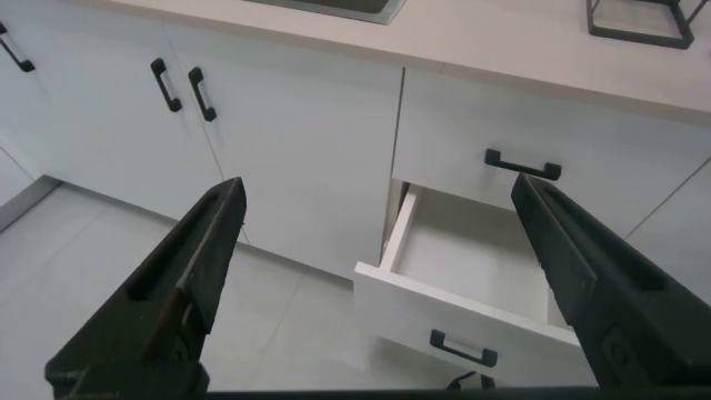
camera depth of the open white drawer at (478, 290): 686 mm
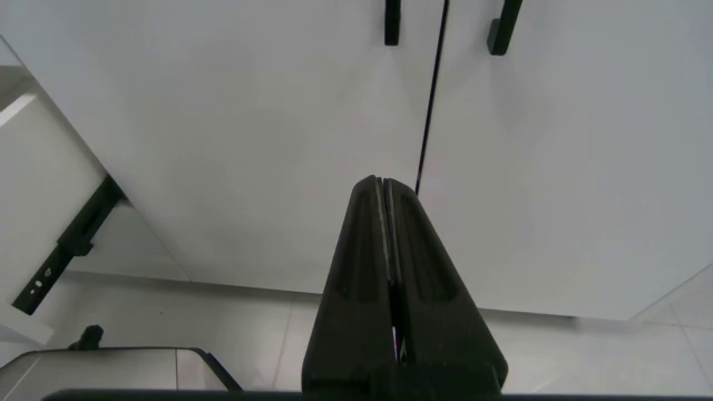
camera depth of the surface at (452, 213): 441 mm
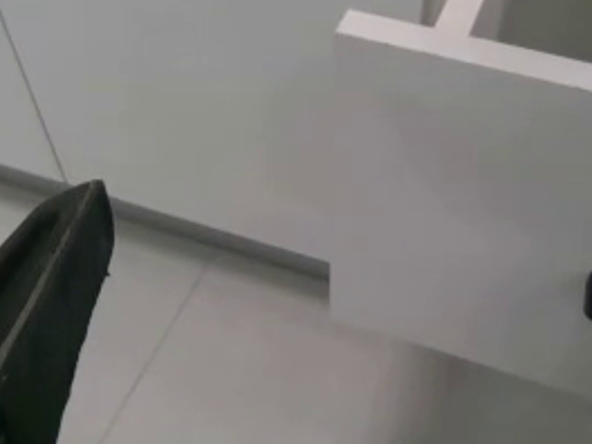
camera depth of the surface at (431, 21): 506 mm
